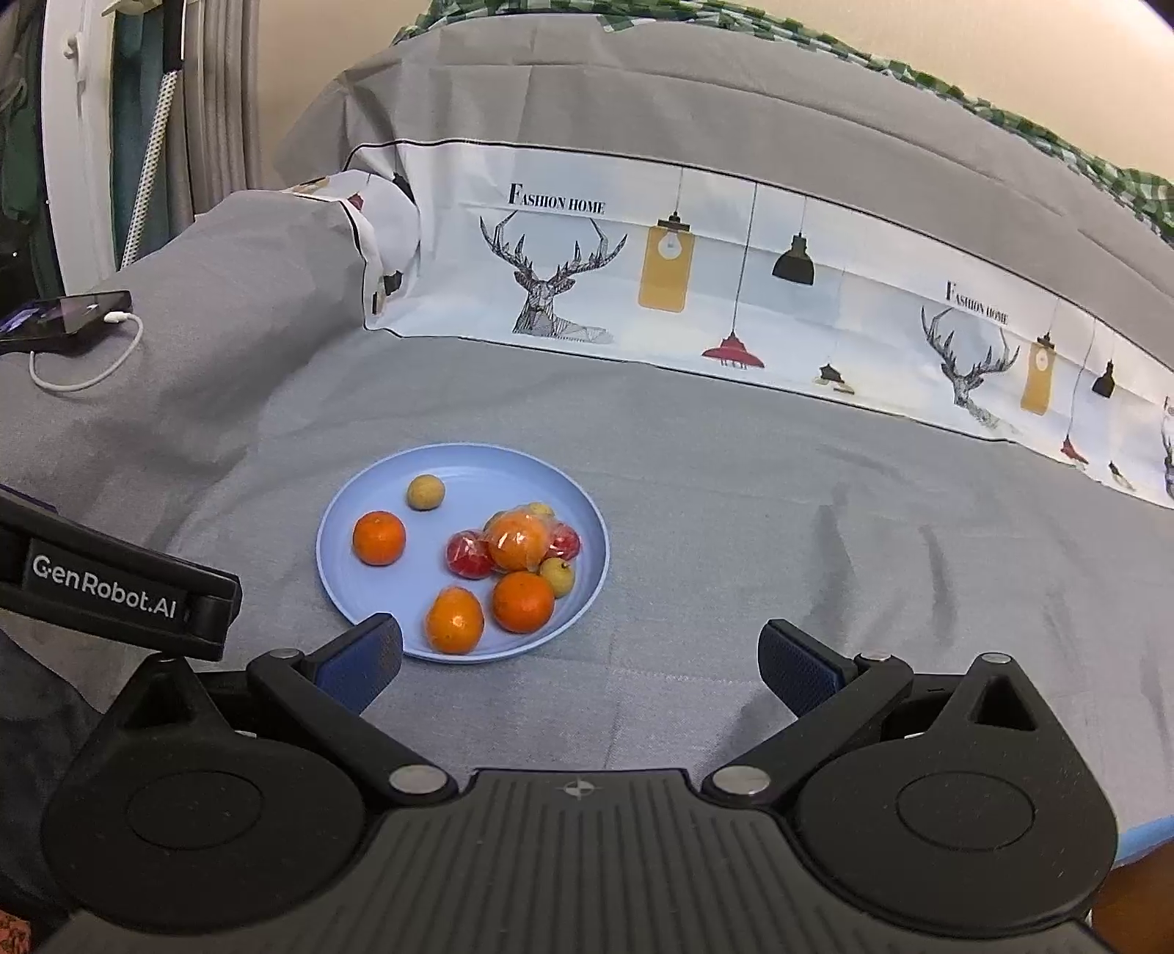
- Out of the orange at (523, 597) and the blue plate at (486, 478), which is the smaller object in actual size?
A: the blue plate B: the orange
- B
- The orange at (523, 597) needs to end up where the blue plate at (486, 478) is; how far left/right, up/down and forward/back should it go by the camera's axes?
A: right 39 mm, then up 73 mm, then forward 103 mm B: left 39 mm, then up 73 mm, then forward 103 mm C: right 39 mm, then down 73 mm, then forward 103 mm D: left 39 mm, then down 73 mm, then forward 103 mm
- B
